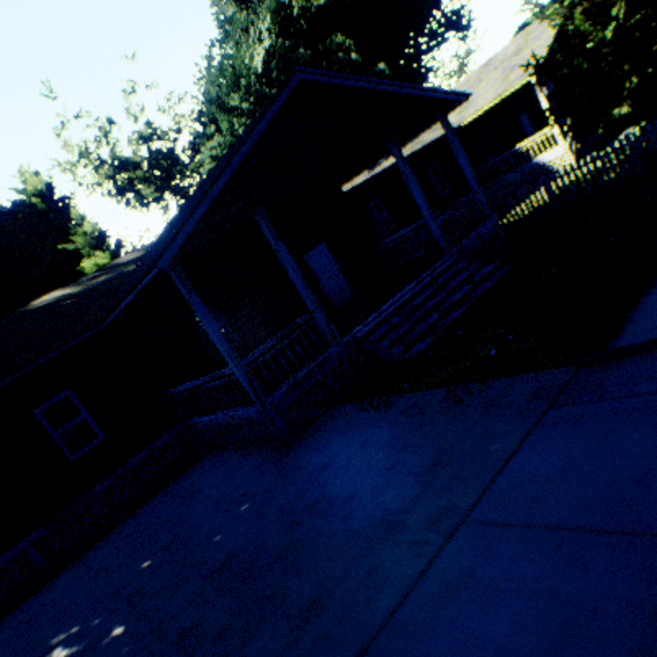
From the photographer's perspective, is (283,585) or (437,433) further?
(437,433)

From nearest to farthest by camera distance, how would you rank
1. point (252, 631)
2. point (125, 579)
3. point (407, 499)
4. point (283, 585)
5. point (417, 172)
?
point (252, 631), point (283, 585), point (407, 499), point (125, 579), point (417, 172)

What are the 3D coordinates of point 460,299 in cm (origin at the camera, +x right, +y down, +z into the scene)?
(326, -61, 1357)

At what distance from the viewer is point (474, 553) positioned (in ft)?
15.8

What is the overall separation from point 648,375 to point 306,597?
15.1 ft

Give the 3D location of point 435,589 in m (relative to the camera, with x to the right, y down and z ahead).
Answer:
(0.99, 2.43, 4.64)

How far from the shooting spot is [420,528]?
5671mm

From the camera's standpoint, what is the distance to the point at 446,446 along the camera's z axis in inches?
281

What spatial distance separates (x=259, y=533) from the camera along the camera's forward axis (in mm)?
7727

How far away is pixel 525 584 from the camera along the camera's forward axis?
4131 mm

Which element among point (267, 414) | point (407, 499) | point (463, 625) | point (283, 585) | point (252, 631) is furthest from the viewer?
point (267, 414)

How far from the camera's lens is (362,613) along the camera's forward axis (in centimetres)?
484

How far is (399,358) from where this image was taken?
11.9m

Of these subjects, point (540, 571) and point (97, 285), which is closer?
point (540, 571)

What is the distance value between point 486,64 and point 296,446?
1117 inches

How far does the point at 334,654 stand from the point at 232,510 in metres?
5.05

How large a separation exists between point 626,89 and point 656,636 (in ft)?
55.1

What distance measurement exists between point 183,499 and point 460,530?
8.02m

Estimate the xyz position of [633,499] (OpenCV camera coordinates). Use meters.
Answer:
(2.54, 1.46, 4.40)

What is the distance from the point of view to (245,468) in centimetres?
1112

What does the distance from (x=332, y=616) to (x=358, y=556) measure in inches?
34.6

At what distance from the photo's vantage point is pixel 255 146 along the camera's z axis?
39.8 feet

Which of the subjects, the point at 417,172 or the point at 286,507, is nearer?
the point at 286,507
